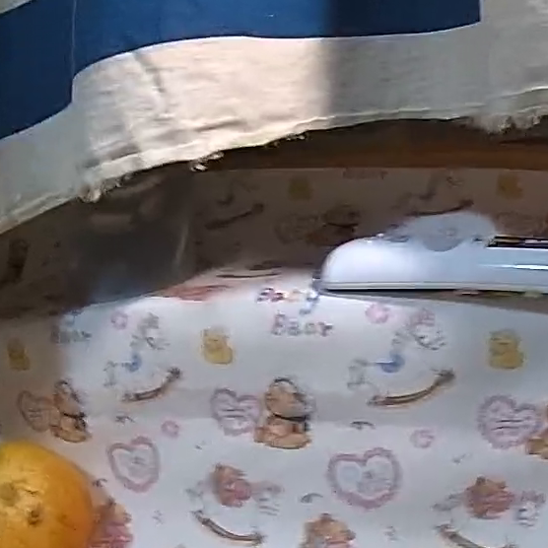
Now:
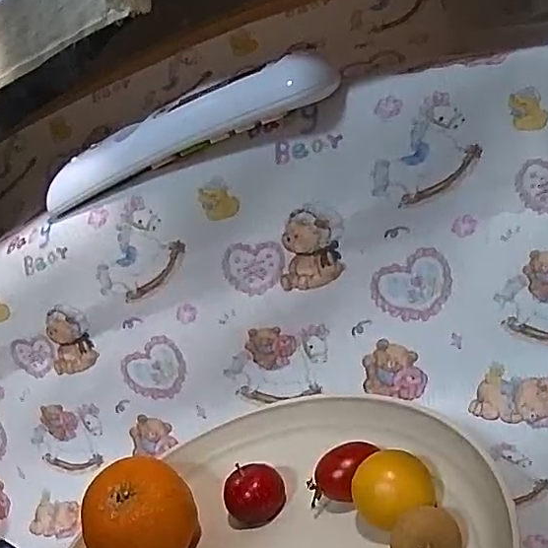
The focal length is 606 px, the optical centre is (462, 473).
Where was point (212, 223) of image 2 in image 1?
[490, 367]
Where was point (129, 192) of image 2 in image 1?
[421, 303]
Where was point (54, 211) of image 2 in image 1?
[330, 284]
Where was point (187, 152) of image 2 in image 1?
[497, 293]
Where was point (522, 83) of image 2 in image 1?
out of view
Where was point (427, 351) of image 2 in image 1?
out of view
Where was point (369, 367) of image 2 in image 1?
out of view
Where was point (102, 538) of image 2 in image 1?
out of view
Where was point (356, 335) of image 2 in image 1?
out of view
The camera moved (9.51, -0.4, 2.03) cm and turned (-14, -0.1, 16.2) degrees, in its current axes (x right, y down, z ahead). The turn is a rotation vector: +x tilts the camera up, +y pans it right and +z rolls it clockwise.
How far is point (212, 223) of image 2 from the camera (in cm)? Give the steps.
In image 1: (490, 367)
Lens distortion: too large to triangulate
Estimated depth ~ 22.3 cm
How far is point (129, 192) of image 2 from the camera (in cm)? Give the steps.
In image 1: (421, 303)
Lens distortion: too large to triangulate
Estimated depth ~ 20.6 cm
